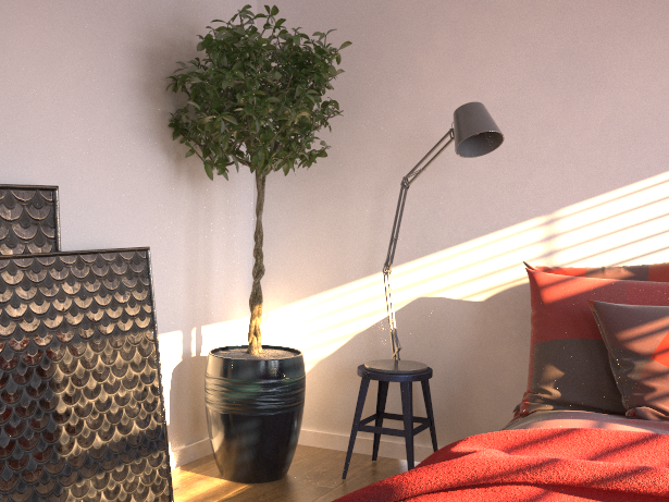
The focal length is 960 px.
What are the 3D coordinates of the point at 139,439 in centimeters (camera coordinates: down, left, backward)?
(72, 74, -368)

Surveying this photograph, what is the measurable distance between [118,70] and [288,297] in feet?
4.77

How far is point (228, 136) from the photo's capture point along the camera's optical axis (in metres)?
3.96

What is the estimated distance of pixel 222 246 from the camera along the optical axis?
4610 millimetres

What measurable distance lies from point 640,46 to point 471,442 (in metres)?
2.11

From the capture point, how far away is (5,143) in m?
3.36

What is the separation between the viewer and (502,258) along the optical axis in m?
4.29

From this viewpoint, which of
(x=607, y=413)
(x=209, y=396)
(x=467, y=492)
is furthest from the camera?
(x=209, y=396)

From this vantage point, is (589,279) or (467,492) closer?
(467,492)

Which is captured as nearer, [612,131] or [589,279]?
[589,279]

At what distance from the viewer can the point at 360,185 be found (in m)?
4.59

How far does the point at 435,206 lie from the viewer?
14.5ft

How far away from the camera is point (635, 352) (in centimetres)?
324

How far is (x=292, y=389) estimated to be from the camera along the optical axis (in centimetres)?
409

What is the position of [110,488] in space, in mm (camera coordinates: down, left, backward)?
(862, 813, -3512)

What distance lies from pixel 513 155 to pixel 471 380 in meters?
1.04

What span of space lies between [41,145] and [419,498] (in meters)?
1.97

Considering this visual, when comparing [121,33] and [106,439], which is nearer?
[106,439]

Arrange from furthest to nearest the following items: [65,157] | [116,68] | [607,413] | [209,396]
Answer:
[209,396], [116,68], [65,157], [607,413]

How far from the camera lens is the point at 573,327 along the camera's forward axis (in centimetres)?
349

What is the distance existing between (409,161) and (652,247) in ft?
3.81

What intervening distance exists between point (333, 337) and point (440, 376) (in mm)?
572

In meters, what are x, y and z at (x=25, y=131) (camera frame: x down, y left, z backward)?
(-0.42, 1.08, -3.44)
